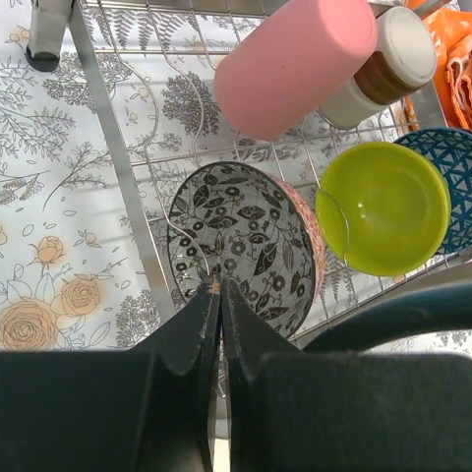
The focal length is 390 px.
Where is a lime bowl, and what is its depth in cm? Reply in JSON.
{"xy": [383, 197], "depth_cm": 34.6}
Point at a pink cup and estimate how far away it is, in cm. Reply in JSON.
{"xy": [296, 59], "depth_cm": 24.2}
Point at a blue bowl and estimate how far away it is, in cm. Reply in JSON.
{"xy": [469, 164], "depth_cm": 33.7}
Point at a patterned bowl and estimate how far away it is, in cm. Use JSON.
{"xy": [255, 230], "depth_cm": 24.6}
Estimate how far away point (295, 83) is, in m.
0.258
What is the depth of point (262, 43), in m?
0.252
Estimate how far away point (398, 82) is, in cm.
30.1
